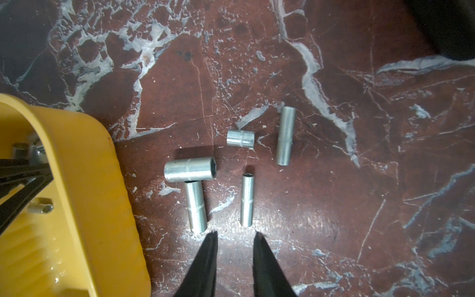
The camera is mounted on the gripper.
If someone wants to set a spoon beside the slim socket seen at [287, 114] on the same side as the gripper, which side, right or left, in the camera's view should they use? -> left
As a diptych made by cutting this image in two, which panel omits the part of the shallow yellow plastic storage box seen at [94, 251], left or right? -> right
